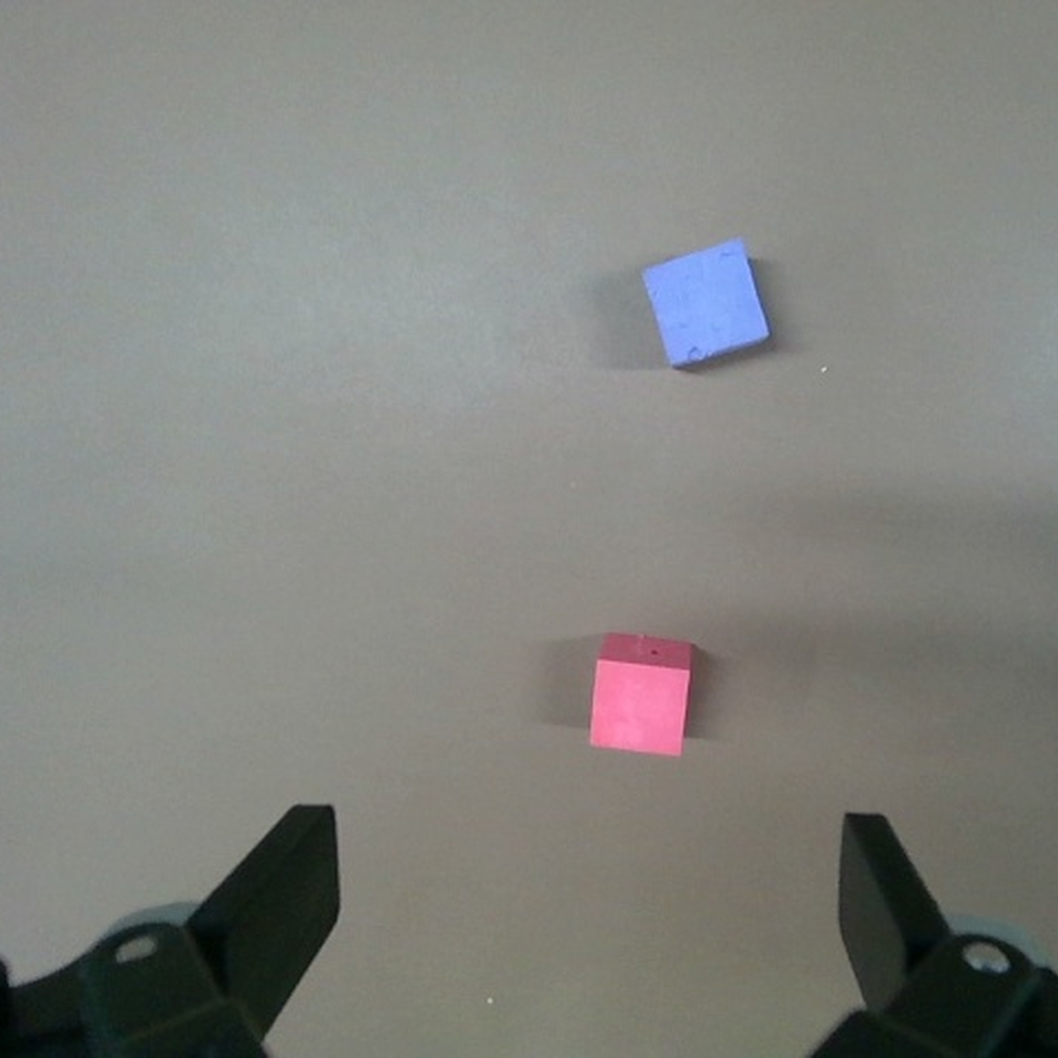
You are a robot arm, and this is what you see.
Q1. Suppose the gripper picks items starting from the bottom of the frame and working up. Which of the red-pink cube at (644, 673) or the purple-blue cube at (704, 292) does it pick first?
A1. The red-pink cube.

Q2. Suppose the wrist-camera picture is spun 180 degrees. Of the purple-blue cube at (704, 292) or the red-pink cube at (644, 673), which ends up closer to the image's bottom?
A2. The purple-blue cube.

